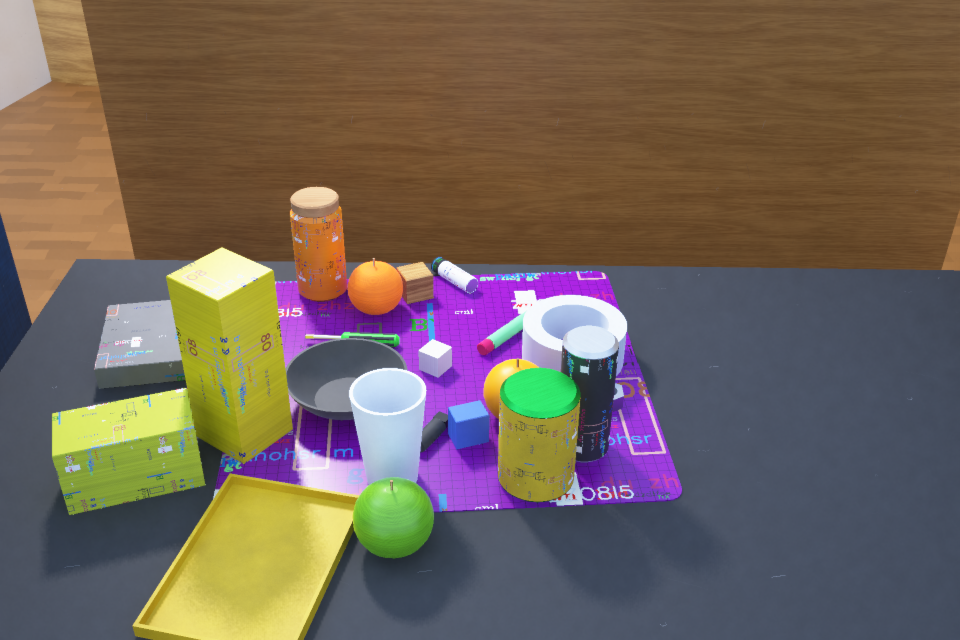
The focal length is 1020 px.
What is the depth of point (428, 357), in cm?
111.9
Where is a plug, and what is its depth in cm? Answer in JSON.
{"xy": [433, 430], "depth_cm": 102.8}
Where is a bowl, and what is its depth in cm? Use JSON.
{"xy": [335, 373], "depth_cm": 111.7}
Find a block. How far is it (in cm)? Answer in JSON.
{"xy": [435, 358], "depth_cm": 111.3}
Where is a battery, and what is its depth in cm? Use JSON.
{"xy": [454, 275], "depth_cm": 127.4}
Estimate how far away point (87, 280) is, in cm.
129.3
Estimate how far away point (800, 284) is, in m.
1.299
